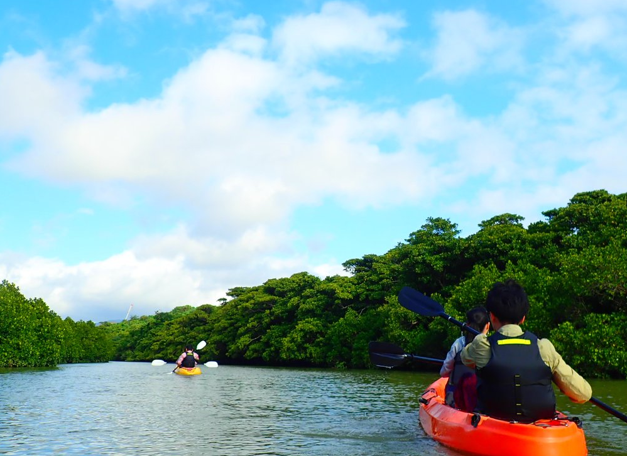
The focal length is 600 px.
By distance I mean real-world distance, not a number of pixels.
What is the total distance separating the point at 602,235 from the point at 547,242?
5769mm

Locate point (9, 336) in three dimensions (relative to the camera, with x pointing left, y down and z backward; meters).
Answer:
(18.61, 6.64, -37.27)

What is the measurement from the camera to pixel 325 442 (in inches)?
316

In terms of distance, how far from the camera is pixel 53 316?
45838 mm

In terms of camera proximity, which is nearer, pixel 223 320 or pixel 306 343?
pixel 306 343

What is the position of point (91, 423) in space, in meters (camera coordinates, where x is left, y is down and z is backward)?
(3.70, 3.26, -10.21)

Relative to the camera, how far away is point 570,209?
29320 millimetres

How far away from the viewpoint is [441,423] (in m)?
7.42

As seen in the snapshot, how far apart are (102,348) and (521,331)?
79807 millimetres

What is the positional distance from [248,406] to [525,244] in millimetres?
21971

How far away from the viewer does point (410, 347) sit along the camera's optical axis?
32453 mm

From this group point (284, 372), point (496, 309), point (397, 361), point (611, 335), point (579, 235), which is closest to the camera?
point (496, 309)

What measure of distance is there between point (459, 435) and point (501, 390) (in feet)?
3.51

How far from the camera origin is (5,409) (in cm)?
1223

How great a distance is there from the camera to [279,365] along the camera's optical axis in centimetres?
5218

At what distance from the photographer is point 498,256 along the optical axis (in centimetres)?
3280

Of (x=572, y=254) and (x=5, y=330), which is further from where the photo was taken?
(x=5, y=330)

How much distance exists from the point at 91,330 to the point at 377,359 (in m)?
71.7

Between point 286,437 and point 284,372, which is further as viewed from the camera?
point 284,372

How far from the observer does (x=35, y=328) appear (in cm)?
4049

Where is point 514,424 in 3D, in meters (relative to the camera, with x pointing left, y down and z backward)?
(-1.97, 1.93, -5.90)

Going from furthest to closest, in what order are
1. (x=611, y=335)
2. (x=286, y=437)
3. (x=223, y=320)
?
(x=223, y=320), (x=611, y=335), (x=286, y=437)

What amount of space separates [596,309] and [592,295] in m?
1.93
